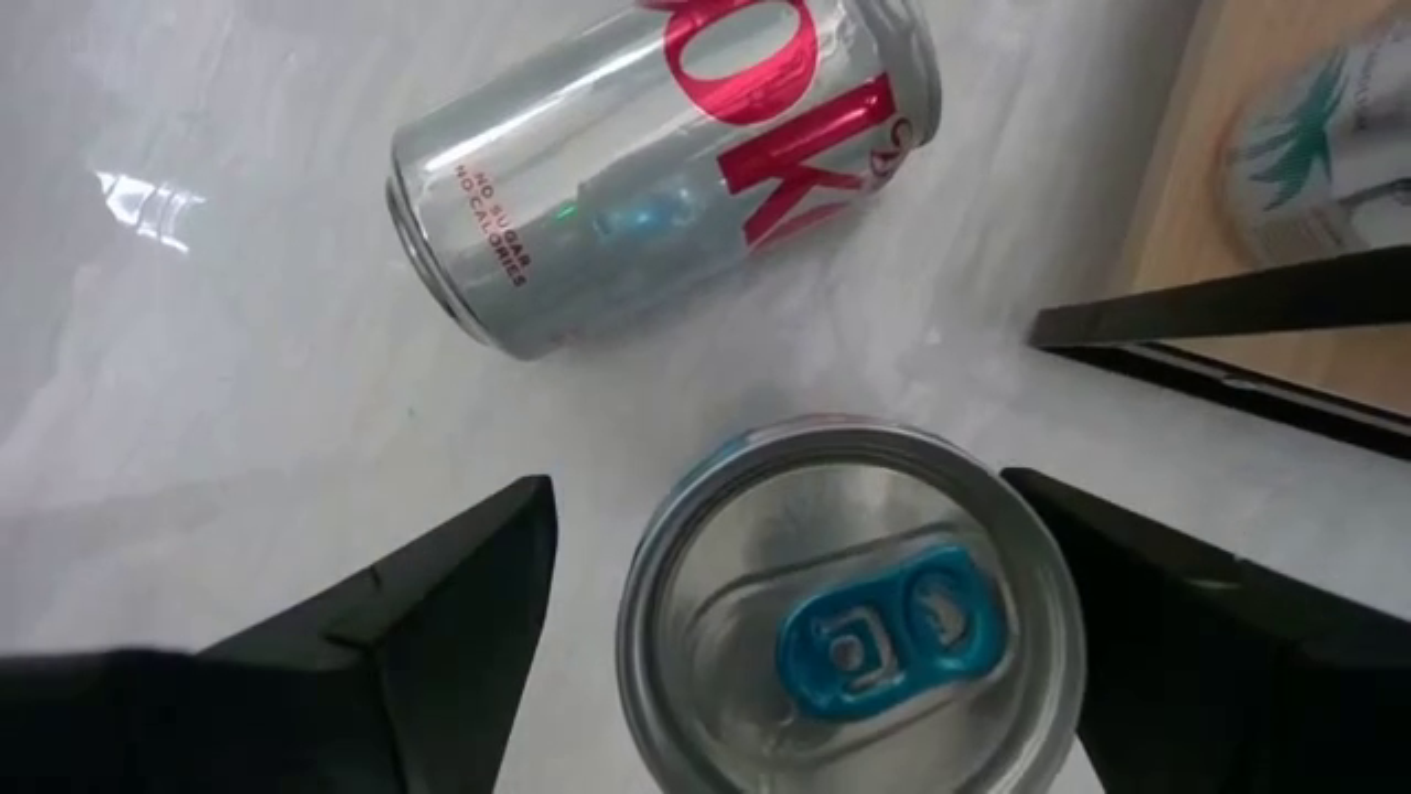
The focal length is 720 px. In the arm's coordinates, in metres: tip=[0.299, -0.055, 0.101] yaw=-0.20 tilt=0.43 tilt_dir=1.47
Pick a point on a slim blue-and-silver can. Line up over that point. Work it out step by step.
Slim blue-and-silver can: at (856, 607)
Going straight down, the gripper lands at: (773, 518)
Gap right in the picture ≈ 0.007 m
Gap up in the picture ≈ -0.007 m
Picture right, in the arm's axes = (cos(yaw), sin(yaw)) = (cos(-0.20), sin(-0.20)) = (0.980, -0.199)
Picture up, in the arm's axes = (-sin(yaw), cos(yaw)) = (0.199, 0.980)
Move = gap right × picture right + gap up × picture up = 0.007 × (0.980, -0.199) + (-0.007) × (0.199, 0.980) = (0.005, -0.008) m
New position = tip + move = (0.299, -0.055) + (0.005, -0.008) = (0.304, -0.063) m
Distance to move = √(0.005² + (-0.008)²) = 0.009 m
Lined up already (within 0.02 m)? 0.009 < 0.02, so yes
